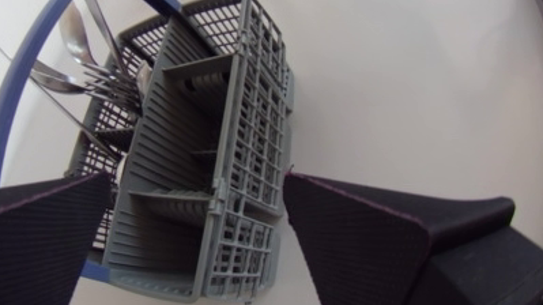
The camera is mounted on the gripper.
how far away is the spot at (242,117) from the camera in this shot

The depth is 0.193 m.

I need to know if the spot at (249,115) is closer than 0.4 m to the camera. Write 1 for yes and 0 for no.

1

